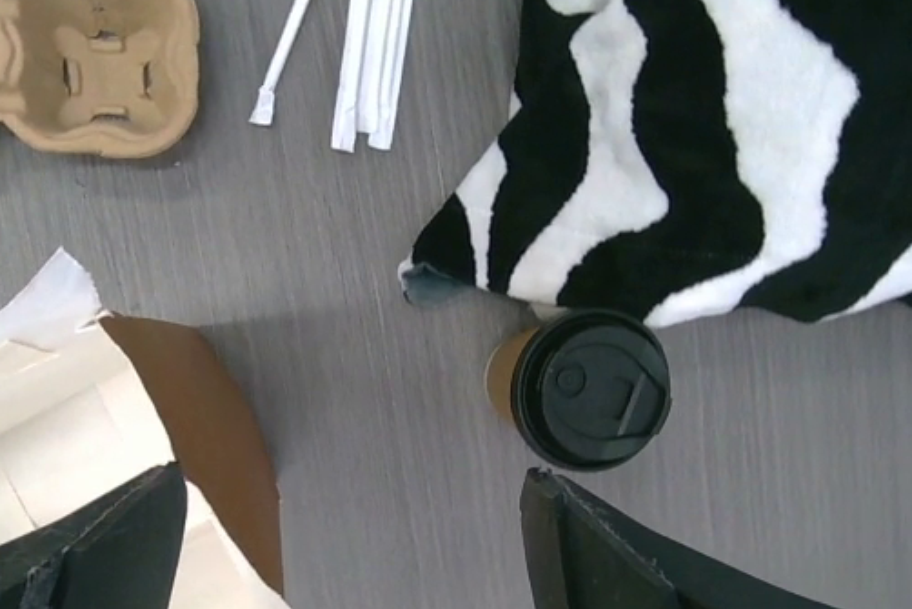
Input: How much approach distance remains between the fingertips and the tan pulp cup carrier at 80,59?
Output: About 32.7 centimeters.
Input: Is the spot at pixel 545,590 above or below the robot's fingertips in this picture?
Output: The spot at pixel 545,590 appears below the robot's fingertips in the picture.
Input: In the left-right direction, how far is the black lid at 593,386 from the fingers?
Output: That's 11.9 centimeters to the right.
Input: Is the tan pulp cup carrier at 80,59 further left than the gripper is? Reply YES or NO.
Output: YES.
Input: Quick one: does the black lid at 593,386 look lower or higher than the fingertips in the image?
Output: In the image, the black lid at 593,386 appears higher than the fingertips.
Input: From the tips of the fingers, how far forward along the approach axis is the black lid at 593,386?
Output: Around 16.4 centimeters to go.
